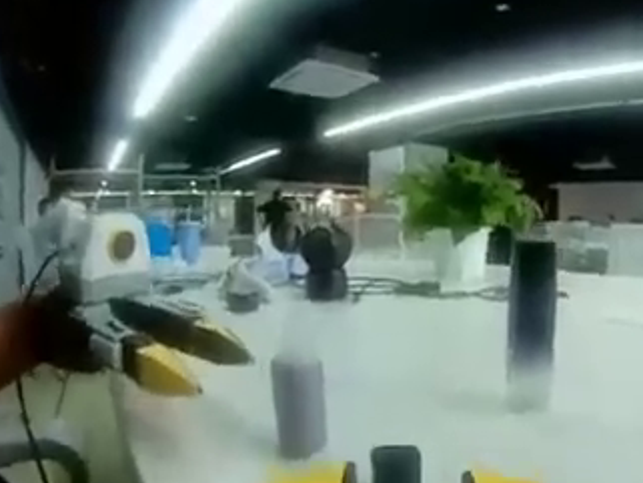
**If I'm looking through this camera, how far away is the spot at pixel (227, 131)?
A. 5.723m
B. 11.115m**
A

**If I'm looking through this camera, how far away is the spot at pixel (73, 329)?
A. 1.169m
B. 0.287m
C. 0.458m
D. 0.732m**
B

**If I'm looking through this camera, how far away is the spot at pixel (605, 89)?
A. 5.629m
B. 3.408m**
B

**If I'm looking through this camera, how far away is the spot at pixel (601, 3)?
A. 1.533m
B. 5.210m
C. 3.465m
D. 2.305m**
D

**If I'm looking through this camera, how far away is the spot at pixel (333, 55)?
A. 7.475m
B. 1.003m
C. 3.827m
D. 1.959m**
C

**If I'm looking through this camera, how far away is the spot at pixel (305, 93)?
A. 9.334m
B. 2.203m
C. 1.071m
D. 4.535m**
D

